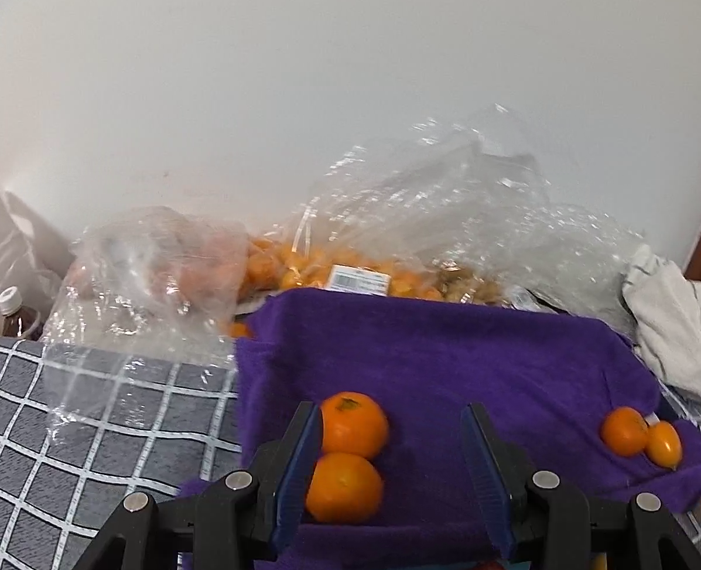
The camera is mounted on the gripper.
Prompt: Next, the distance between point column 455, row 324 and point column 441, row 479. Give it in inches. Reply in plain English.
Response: As the crow flies, point column 455, row 324 to point column 441, row 479 is 6.1 inches.

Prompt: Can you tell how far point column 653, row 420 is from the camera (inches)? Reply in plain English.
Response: From the lens, point column 653, row 420 is about 8.5 inches away.

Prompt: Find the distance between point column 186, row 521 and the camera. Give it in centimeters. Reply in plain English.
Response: The depth of point column 186, row 521 is 6.2 centimeters.

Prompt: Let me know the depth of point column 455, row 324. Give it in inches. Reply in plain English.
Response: Looking through the camera, point column 455, row 324 is about 12.3 inches away.

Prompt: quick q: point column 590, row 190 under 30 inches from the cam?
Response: yes

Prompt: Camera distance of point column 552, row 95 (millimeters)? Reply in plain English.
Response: The distance between the lens and point column 552, row 95 is 346 millimeters.

